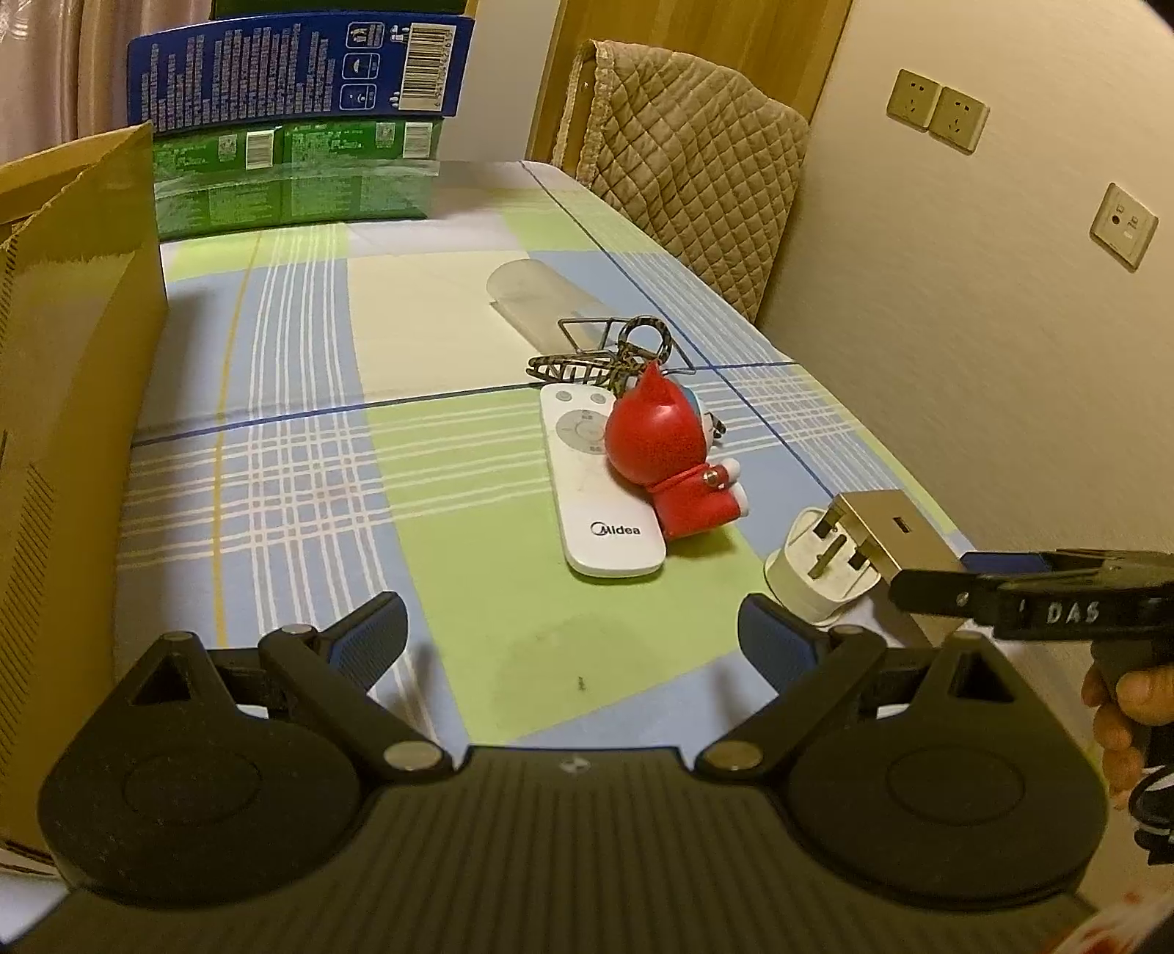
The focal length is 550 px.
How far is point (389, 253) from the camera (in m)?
0.382
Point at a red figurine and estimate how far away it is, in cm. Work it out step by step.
Position in the image: (658, 435)
Edges: (627, 393), (722, 524)
Span in the image = √((722 − 627)² + (524 − 393)²) = 162 px
Physical span ≈ 6.5 cm
Distance = focal length × physical span / span in the image = 550 × 6.5 / 162 = 22.1 cm
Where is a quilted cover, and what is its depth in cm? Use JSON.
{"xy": [695, 153], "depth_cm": 66.2}
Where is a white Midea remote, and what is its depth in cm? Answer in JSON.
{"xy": [609, 525], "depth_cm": 21.8}
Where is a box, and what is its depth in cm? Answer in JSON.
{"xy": [295, 64], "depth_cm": 29.0}
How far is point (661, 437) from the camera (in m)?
0.209
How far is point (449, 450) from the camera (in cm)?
25.0
